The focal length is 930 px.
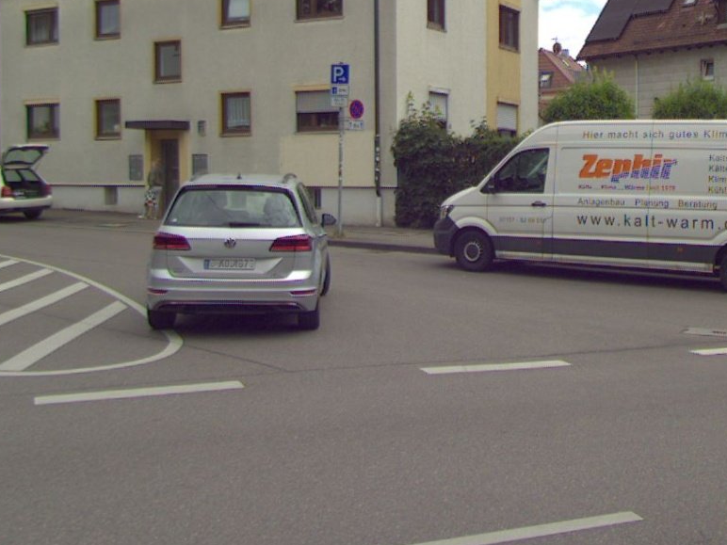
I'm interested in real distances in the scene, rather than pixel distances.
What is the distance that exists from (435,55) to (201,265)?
52.9 ft

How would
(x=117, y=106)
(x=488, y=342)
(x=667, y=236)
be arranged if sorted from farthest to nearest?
(x=117, y=106) → (x=667, y=236) → (x=488, y=342)

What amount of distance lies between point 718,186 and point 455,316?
5.38m

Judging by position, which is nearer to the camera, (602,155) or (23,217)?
(602,155)

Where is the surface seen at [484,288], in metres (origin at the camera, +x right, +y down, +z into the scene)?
(1.69, 0.21, 12.75)

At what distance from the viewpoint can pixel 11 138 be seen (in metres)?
24.5

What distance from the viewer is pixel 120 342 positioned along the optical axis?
29.2ft

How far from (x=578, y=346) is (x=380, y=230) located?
1145 cm

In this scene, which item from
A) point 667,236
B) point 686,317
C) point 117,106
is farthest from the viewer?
point 117,106

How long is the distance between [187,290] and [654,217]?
7740 mm

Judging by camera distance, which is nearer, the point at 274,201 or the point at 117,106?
the point at 274,201

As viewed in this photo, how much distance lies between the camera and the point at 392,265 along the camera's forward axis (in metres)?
15.1

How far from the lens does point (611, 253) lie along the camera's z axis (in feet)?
46.6

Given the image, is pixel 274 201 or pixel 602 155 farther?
pixel 602 155

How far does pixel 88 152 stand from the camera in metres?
28.0

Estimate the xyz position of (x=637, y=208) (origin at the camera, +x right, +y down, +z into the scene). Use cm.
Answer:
(422, -93, 1386)

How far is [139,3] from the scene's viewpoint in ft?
86.5

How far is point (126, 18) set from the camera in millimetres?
26770

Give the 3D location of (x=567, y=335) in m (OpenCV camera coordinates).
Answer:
(2.07, 0.61, 9.28)

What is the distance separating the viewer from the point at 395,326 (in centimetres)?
979

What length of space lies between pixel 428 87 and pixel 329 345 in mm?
16082

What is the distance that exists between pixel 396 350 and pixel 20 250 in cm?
1034

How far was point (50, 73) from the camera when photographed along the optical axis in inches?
1125
